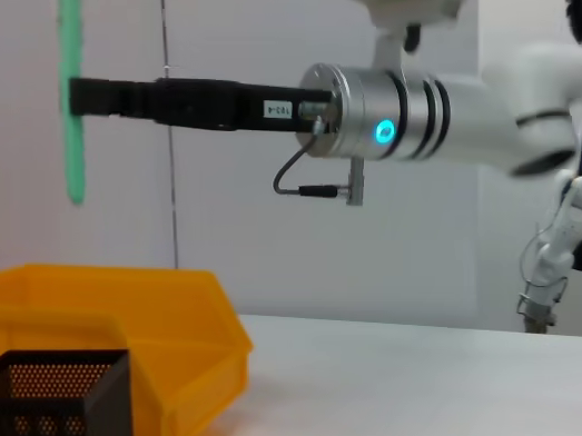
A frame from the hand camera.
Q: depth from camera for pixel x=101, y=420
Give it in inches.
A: Around 13.4in.
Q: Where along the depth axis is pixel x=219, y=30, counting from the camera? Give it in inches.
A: Around 34.0in.
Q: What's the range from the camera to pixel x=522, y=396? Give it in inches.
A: Around 23.4in.
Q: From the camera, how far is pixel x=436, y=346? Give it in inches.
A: Around 29.0in.
